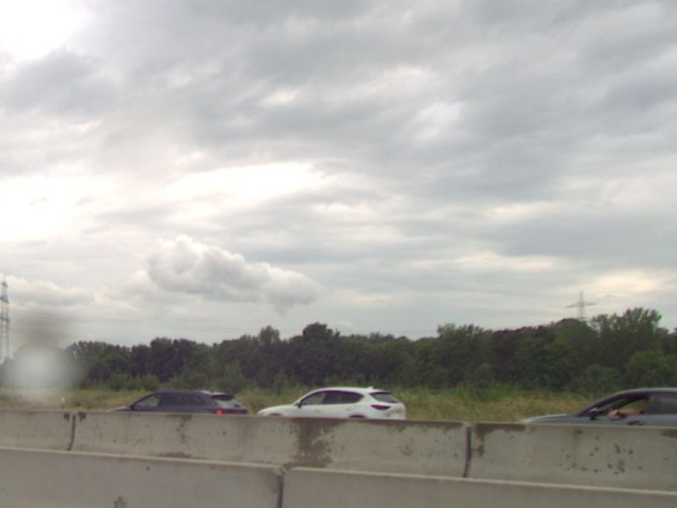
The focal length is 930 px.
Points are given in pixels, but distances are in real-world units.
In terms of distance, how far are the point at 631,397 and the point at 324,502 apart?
3780 centimetres

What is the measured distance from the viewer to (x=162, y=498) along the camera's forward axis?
23.3 ft

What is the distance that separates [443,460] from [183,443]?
3615 millimetres

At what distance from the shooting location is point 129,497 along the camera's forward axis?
726cm

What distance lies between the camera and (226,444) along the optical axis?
39.7 ft

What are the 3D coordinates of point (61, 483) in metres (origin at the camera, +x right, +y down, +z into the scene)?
(-2.34, 1.91, 7.62)

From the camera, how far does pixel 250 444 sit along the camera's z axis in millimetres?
11941

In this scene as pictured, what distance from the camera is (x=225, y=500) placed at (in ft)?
22.6

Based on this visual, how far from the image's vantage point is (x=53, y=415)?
13660 millimetres

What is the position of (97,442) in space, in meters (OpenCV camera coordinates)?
(-3.48, 2.67, 13.12)

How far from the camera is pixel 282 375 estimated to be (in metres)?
75.2

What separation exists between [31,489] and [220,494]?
204cm

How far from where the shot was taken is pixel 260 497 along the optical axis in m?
6.72

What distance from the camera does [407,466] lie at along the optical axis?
10.9 m

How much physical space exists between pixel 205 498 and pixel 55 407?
7360 millimetres

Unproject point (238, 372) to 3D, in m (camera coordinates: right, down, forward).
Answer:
(-8.23, 9.55, 77.67)
